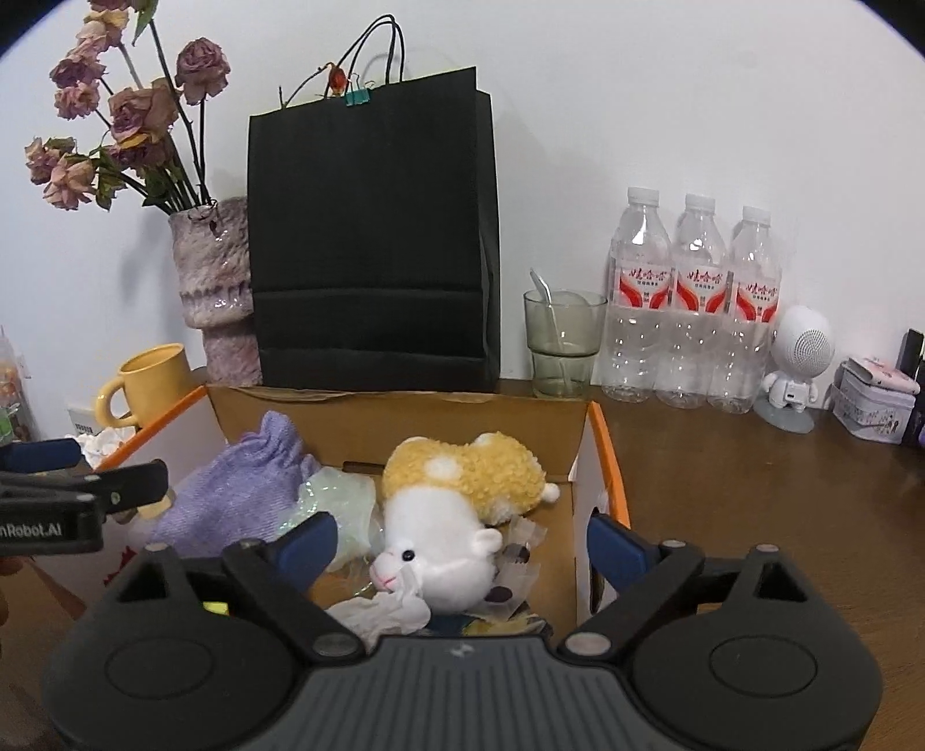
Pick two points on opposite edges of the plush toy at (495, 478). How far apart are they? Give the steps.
True span ~ 10.9 cm
Endpoints: (391, 455), (558, 493)
Span in pixels = sqrt((558 - 391)**2 + (493 - 455)**2) = 171 px
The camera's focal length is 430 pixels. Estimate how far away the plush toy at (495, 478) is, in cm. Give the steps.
Distance = focal length * true span / span in pixels = 430 * 10.9 / 171 = 27.4 cm
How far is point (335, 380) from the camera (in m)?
0.436
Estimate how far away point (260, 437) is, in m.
0.278
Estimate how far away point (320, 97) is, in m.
0.351
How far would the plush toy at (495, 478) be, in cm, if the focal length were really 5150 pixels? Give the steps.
Distance = focal length * true span / span in pixels = 5150 * 10.9 / 171 = 328.3 cm
